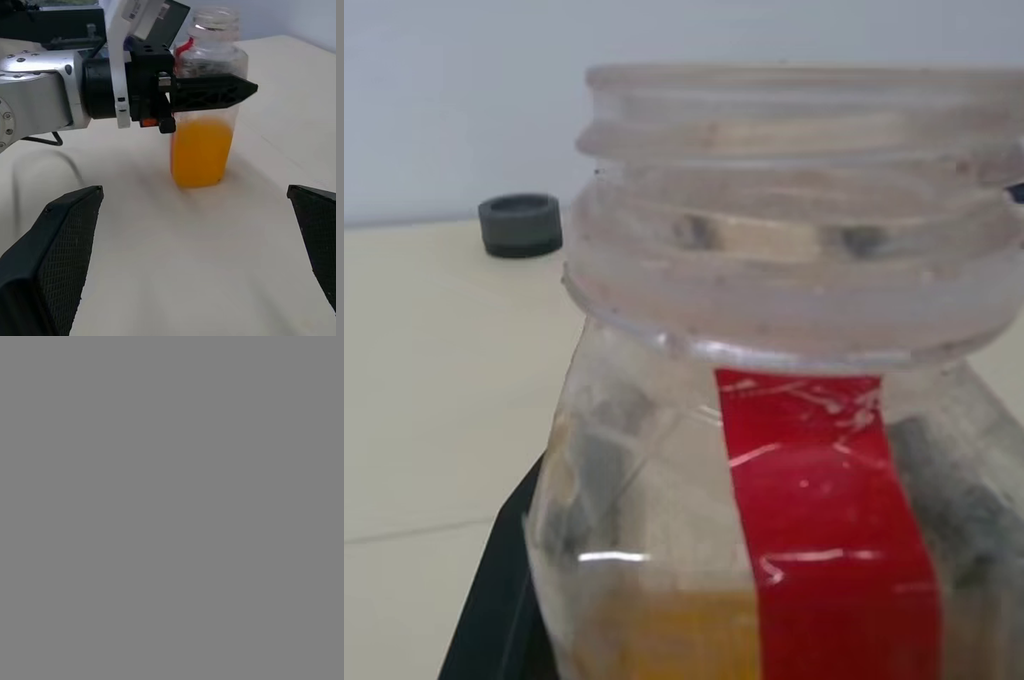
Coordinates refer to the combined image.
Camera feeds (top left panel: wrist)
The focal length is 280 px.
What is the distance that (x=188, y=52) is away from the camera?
8.19 inches

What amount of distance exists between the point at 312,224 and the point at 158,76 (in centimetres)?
15.1

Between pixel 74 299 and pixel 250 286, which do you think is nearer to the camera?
pixel 74 299

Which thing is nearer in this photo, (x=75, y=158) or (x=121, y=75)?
(x=121, y=75)

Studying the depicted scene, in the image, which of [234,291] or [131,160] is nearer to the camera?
[234,291]

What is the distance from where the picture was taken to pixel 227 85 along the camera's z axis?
212mm

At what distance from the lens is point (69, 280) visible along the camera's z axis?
0.234ft

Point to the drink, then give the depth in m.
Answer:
(200, 151), 0.264 m

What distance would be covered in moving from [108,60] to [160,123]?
0.06 m

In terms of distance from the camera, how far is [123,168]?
31.2 cm

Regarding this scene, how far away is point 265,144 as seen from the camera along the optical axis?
34.9 cm

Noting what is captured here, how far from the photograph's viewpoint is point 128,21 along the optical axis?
17.7cm

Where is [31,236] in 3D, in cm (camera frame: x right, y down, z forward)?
(-3.2, 1.6, 6.5)

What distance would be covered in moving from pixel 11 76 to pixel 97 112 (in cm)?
6.3

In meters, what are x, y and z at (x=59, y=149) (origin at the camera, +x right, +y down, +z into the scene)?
(-0.131, -0.022, 0.335)

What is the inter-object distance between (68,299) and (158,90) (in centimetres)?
16.5

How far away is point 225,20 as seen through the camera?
0.656 feet

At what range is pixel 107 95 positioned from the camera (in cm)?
20.9
